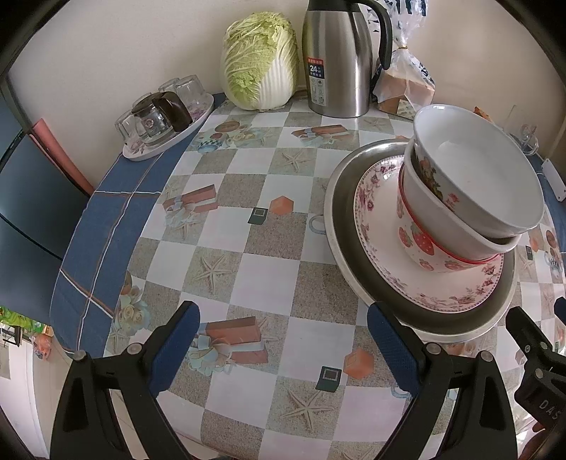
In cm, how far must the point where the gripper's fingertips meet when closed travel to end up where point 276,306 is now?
9.0

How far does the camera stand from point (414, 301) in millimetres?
141

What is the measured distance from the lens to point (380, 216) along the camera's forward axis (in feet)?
0.67

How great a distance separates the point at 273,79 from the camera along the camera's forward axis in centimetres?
30.2

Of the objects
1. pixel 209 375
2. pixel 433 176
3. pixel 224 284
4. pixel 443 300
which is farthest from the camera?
pixel 224 284

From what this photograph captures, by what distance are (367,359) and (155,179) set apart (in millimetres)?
431

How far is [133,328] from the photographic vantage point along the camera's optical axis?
224 mm

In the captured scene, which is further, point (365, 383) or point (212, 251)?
point (212, 251)

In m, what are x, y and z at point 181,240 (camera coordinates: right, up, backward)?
(-0.136, 0.004, -0.272)

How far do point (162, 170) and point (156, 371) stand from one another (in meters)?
0.39

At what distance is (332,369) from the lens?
178 mm

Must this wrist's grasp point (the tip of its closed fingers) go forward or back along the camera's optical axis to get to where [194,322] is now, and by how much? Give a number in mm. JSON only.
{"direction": "back", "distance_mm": 28}

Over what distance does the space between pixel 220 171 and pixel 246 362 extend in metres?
0.27

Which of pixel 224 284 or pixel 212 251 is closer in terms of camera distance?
pixel 224 284

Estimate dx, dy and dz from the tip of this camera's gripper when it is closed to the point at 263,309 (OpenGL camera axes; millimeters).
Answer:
(-19, -33, -86)

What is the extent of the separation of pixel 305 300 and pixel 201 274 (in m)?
0.13

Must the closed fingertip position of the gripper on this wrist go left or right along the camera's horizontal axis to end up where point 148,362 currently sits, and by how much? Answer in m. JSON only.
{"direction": "left", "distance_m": 0.049}

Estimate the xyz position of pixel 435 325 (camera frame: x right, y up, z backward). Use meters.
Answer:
(0.121, -0.064, -0.131)

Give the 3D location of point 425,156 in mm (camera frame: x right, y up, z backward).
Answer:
(80, 49, -95)

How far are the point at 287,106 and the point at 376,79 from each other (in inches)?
7.61

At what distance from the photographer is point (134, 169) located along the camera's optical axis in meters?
0.39

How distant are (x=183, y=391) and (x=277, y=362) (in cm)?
11.6

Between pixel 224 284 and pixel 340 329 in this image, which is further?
pixel 224 284

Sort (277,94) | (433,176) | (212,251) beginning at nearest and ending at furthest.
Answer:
(433,176) < (212,251) < (277,94)

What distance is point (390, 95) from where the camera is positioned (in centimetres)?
29.4

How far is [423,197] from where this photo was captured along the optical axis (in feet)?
0.36

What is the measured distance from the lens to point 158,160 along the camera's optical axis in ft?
1.23
